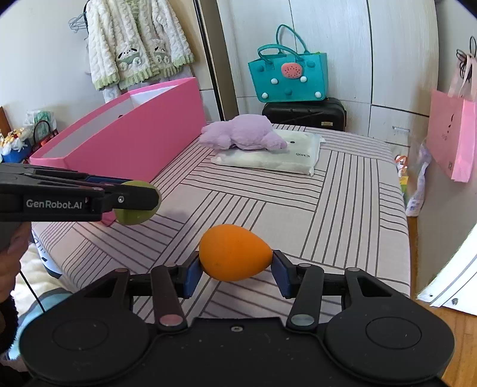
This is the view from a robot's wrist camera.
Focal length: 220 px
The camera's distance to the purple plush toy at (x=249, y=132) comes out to eleven inches.
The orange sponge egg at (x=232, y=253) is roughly two inches across.
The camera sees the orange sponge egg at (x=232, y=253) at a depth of five inches.
